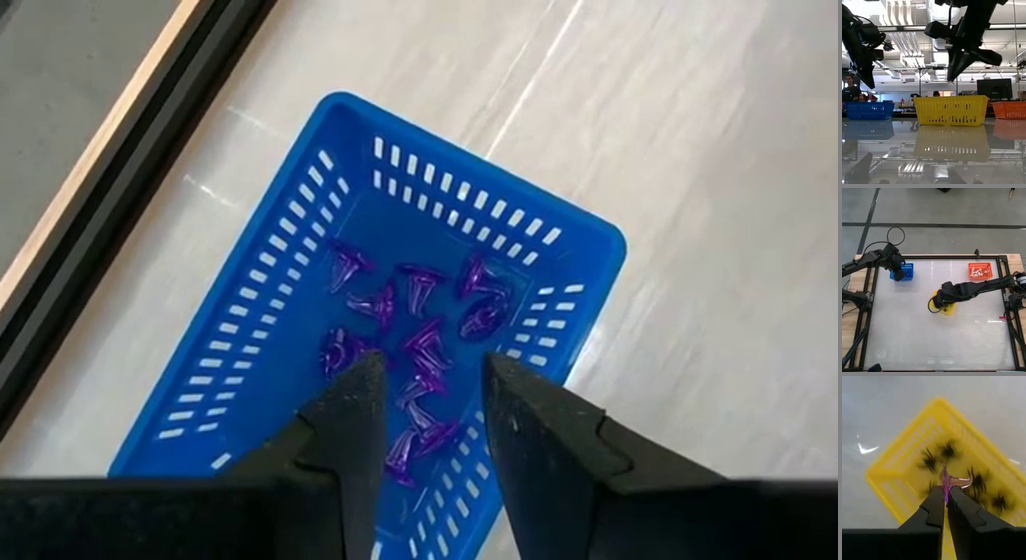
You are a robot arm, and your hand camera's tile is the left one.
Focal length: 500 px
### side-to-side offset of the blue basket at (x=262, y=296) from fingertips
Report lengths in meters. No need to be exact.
0.06 m left, more or less.

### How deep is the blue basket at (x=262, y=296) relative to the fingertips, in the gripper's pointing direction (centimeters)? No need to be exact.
Around 8 cm to go.

